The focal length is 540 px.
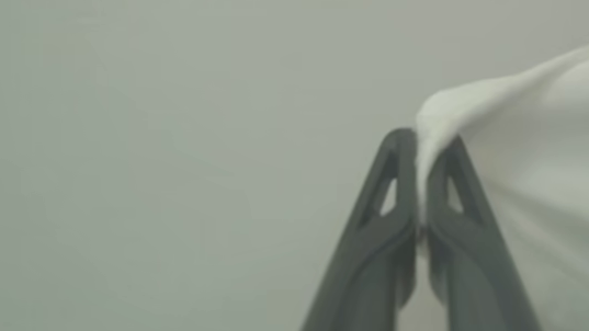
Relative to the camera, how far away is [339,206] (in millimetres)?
513

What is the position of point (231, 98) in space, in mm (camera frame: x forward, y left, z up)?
(494, 52, 59)

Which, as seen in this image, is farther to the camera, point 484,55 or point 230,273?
point 230,273

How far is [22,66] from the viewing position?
1.594ft

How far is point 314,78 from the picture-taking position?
482 millimetres

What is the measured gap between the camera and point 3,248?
55.2cm

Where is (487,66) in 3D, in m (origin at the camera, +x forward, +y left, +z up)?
(0.469, -0.175, 0.091)

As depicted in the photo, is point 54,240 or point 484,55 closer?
point 484,55

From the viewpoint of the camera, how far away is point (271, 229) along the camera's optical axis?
52.5cm

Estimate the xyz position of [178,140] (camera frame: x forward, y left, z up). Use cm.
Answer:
(51.2, 9.8, 2.3)

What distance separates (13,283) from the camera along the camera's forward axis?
559 mm

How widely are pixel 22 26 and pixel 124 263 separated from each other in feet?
0.716

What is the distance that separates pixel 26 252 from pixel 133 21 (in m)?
0.232

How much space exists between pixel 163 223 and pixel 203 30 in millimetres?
179

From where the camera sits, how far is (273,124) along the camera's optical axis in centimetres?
50.0

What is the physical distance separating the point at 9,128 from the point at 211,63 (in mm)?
177

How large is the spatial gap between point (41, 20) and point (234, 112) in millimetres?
163

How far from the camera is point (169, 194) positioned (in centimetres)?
52.7

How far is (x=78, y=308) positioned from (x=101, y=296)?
2.4 cm

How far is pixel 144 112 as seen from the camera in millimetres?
505
